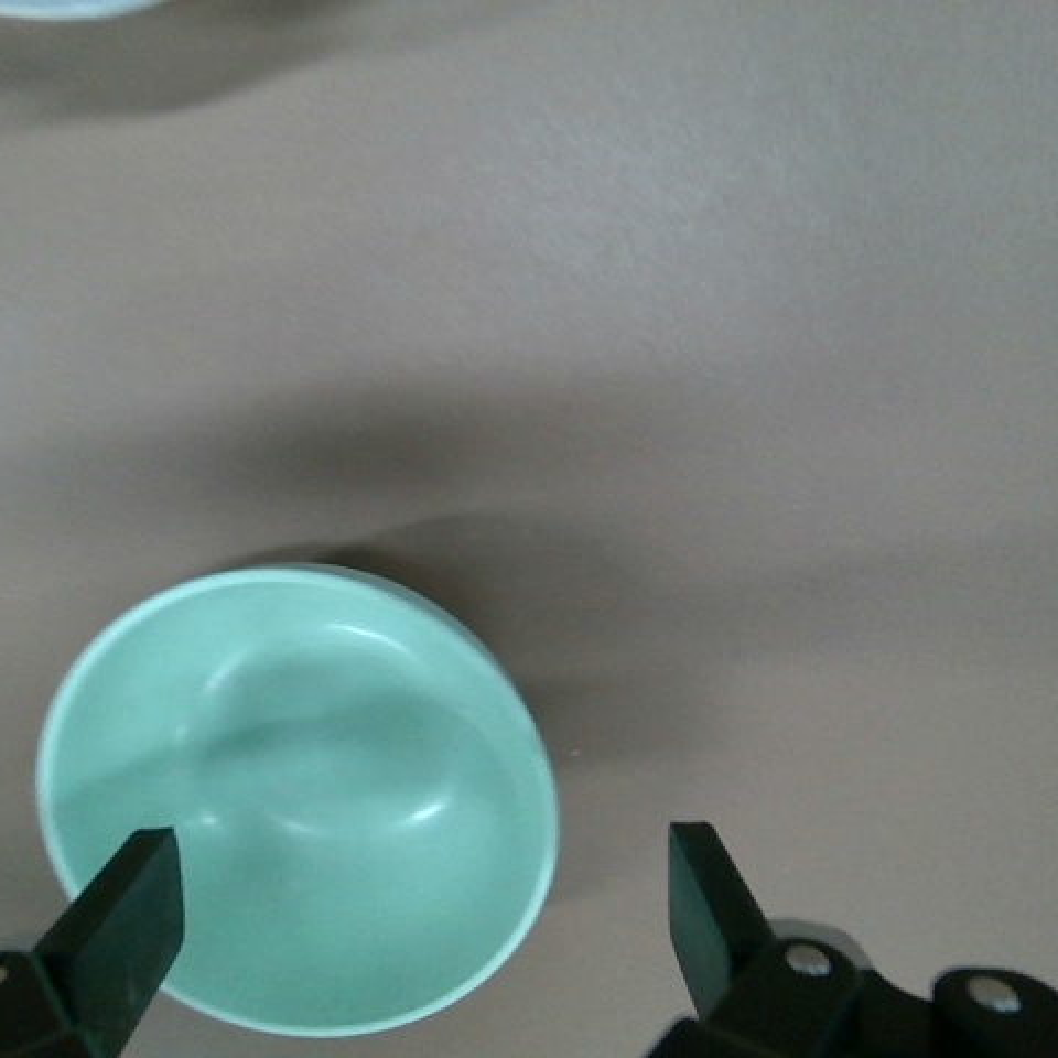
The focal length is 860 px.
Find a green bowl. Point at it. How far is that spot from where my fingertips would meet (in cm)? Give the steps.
Where the fingertips would meet: pixel (425, 843), depth ≈ 16.4 cm
Green bowl: pixel (340, 759), depth ≈ 26.4 cm
Forward = object depth − fingertip depth = 26.4 − 16.4 = 10.0 cm
Right of the fingertips ≈ -3.3 cm
Down from the fingertips ≈ 1.0 cm
Distance = √(forward² + right² + down²) = √(10.0² + (-3.3)² + 1.0²) = 10.6 cm
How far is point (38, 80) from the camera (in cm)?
22.5
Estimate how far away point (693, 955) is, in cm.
13.0
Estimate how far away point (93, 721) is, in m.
0.227
